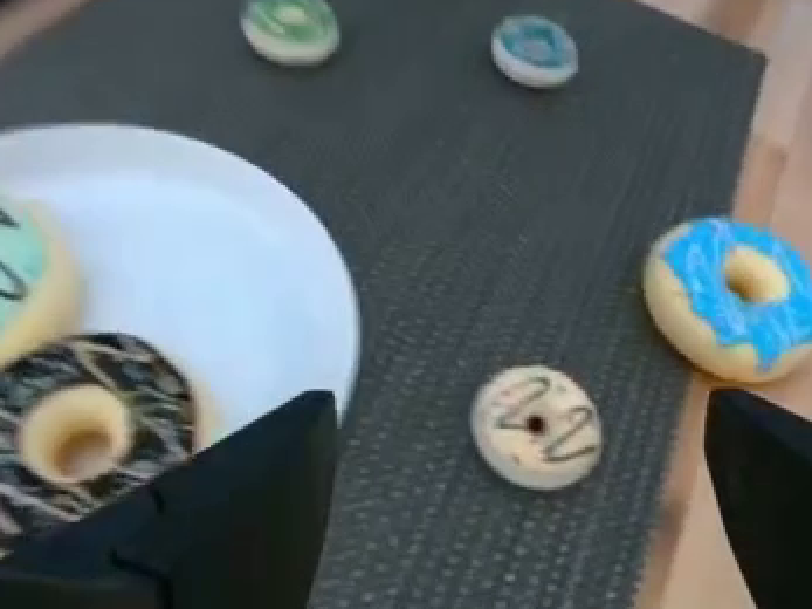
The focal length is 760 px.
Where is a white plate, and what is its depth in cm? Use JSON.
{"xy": [216, 277], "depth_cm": 30.1}
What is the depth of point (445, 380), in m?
0.299
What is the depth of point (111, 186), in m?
0.313
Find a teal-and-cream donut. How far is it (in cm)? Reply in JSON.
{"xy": [731, 289], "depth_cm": 33.6}
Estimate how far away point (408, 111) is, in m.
0.389
